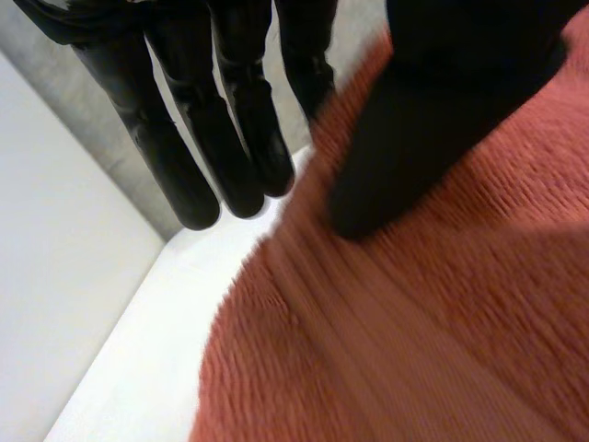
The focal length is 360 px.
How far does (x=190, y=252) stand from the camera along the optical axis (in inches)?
16.99

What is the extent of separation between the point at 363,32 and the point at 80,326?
499 mm

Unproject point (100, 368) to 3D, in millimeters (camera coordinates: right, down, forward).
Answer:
(-159, 118, 293)

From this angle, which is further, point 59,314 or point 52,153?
point 52,153

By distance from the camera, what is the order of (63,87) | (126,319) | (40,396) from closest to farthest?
1. (40,396)
2. (126,319)
3. (63,87)

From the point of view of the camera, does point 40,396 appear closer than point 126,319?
Yes

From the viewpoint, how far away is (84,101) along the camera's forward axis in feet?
1.667

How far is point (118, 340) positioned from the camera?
32.4 centimetres

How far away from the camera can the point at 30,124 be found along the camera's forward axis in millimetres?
435

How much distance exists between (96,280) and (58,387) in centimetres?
12.7

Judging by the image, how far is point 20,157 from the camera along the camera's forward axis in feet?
1.267

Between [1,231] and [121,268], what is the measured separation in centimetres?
14.0

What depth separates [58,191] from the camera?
41.1cm

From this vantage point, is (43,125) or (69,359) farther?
(43,125)

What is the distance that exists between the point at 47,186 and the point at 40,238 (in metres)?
0.082

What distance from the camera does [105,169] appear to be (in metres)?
0.537

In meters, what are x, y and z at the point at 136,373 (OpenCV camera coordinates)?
(-0.111, 0.104, 0.250)

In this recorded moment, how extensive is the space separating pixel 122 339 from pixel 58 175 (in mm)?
233

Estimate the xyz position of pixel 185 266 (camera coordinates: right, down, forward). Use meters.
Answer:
(-0.120, 0.046, 0.394)

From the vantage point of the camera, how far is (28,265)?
31.7 centimetres

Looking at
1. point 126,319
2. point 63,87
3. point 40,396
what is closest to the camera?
point 40,396

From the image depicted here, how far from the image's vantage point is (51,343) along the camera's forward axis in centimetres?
29.5

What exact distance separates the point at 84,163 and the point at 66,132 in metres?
0.055
